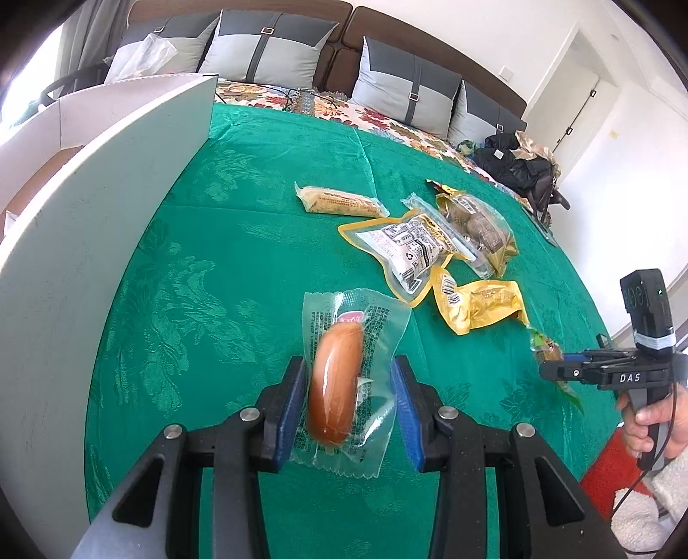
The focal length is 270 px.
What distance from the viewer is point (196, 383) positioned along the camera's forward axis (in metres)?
0.13

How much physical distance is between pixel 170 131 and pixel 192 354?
0.20m

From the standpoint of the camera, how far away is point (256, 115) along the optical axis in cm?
39.7

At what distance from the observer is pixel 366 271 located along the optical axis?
9.34 inches

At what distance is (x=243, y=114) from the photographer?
385 mm

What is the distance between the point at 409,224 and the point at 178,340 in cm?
23.5

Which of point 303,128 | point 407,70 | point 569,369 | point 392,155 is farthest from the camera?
point 407,70

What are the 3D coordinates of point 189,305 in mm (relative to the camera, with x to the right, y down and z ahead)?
(-108, 7, 158)

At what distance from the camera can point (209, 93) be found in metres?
0.22

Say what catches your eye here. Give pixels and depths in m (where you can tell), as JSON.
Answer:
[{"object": "yellow vacuum-sealed pack", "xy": [480, 305], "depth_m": 0.237}, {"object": "printed peanut bag", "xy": [409, 247], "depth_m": 0.247}, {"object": "white cardboard box", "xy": [86, 207]}, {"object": "green-clothed bench", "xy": [241, 241], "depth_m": 0.208}, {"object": "clear-wrapped brown sausage", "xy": [333, 387]}, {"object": "tan bar", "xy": [340, 202], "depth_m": 0.266}]

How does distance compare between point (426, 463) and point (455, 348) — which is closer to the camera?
point (426, 463)

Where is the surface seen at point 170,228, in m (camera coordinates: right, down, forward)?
(-0.154, -0.058, 0.188)

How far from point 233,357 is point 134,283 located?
9.8 centimetres

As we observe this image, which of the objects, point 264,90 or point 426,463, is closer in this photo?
point 426,463

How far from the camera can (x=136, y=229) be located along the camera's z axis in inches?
6.23

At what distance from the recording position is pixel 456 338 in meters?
0.23

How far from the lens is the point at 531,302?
32.6 cm

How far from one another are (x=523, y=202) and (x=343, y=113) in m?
0.98
